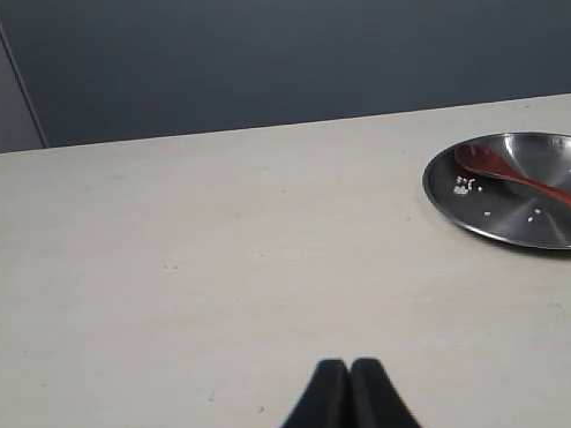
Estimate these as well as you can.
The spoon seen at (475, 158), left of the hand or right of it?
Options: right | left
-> right
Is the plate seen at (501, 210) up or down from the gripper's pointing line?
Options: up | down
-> down
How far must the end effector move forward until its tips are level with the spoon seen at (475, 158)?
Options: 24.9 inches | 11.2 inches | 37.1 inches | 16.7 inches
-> 16.7 inches
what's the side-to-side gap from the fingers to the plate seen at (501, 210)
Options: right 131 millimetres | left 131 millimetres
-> right 131 millimetres
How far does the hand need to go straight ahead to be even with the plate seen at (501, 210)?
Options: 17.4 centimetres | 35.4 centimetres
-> 35.4 centimetres
